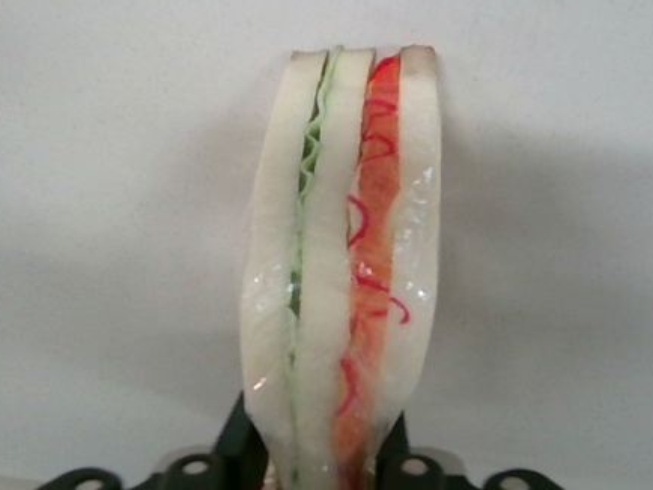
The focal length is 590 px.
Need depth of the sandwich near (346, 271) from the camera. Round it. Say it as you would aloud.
thirteen centimetres
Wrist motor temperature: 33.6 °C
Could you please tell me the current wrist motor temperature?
33.6 °C
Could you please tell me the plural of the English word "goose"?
Geese
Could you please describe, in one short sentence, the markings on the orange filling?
Thin, curly red strands are scattered along it.
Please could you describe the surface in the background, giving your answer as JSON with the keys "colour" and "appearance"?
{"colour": "off-white", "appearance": "plain with soft shadows"}
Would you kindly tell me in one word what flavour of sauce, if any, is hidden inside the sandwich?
Unknown
